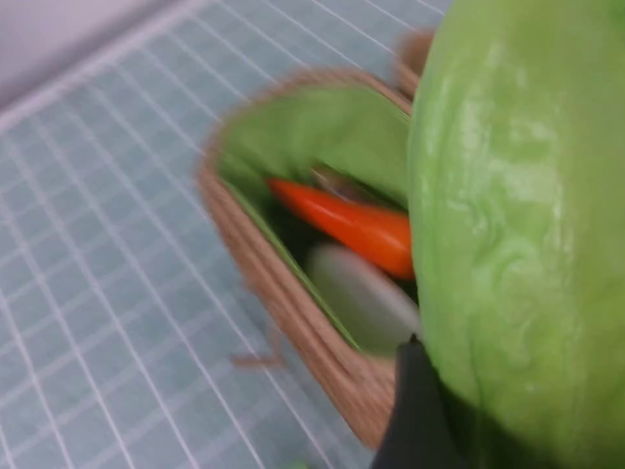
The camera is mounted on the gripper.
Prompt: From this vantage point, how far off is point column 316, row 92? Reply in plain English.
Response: As far as I can tell, point column 316, row 92 is 45.9 cm from the camera.

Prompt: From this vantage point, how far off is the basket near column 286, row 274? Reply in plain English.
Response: As far as I can tell, the basket near column 286, row 274 is 36.6 cm from the camera.

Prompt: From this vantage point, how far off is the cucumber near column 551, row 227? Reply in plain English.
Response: As far as I can tell, the cucumber near column 551, row 227 is 8.3 cm from the camera.

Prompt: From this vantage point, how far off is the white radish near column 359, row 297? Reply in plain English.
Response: As far as I can tell, the white radish near column 359, row 297 is 40.1 cm from the camera.

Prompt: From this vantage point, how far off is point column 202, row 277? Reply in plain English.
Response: As far as I can tell, point column 202, row 277 is 53.5 cm from the camera.

